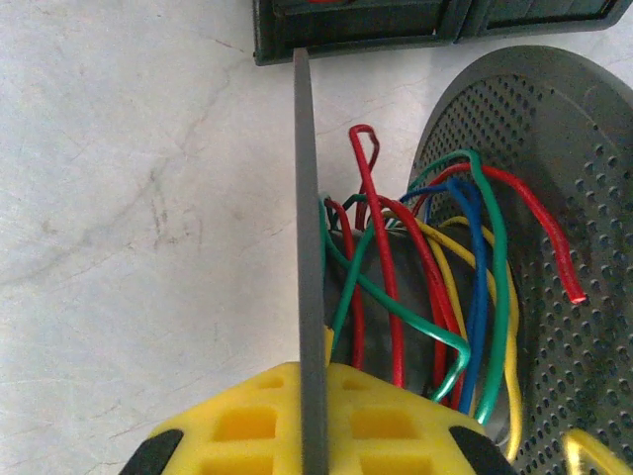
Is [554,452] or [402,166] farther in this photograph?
[402,166]

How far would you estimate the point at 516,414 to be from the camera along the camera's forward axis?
125mm

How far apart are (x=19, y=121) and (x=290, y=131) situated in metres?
0.146

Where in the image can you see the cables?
(387, 269)

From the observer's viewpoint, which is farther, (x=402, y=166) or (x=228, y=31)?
(x=402, y=166)

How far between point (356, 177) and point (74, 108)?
16.7cm

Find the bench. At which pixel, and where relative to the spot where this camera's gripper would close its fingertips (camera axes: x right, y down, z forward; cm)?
[120,219], offset (-10.9, -4.6, 12.7)

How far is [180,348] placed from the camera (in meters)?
0.234

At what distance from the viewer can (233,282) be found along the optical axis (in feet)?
0.783

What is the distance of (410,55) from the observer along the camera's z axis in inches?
10.01

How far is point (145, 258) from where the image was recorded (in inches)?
8.86

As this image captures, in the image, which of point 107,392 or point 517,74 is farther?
point 107,392

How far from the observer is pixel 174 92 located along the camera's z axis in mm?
221

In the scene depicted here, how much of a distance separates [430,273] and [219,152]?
0.153 metres

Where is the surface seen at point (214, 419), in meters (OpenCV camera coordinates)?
(-0.017, 0.031, 0.067)

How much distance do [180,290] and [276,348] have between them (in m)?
0.070

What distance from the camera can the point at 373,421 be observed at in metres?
0.071

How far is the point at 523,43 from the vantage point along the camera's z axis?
0.275 m

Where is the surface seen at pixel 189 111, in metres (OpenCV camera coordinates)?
(-0.070, -0.074, 0.224)
